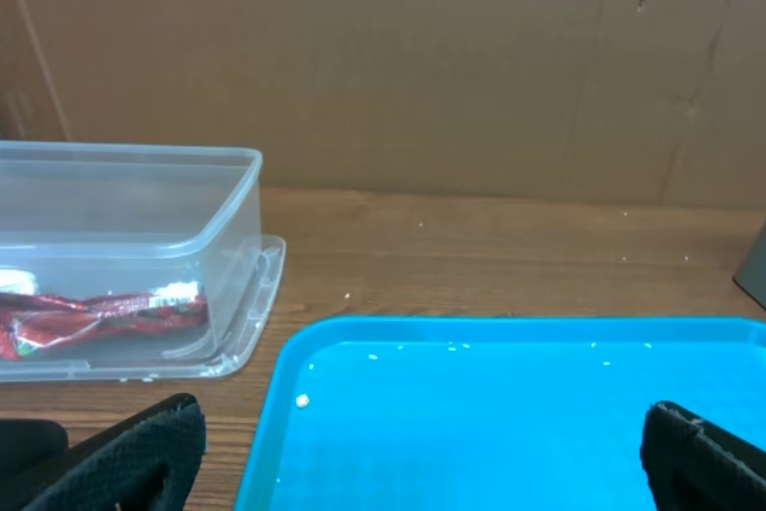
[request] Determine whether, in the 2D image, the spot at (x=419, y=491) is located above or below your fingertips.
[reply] The spot at (x=419, y=491) appears below the fingertips in the 2D image.
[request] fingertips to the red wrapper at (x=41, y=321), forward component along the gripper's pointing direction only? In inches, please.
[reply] About 7.3 inches along the axis.
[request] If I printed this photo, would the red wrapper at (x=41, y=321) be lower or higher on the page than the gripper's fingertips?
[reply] The red wrapper at (x=41, y=321) is higher in the photo.
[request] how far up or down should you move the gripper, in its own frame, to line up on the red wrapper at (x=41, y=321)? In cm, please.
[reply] The gripper should go 10.1 centimeters down.
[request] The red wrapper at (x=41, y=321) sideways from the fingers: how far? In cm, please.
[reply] Best guess: 25.8 centimeters to the left.
